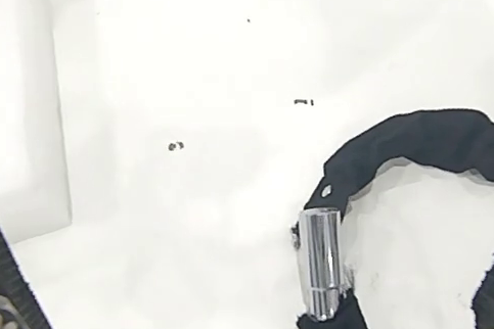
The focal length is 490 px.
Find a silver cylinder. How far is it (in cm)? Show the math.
Location: (322, 277)
Endpoints: (315, 209), (328, 319)
Size in the image = sqrt((328 - 315)^2 + (319 - 209)^2) = 111 px
Physical size ≈ 4.9 cm
Depth = focal length * physical size / size in the image = 490 * 4.9 / 111 = 21.6 cm
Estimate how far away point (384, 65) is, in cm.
29.9
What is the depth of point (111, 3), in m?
0.353
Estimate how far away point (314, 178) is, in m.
0.271
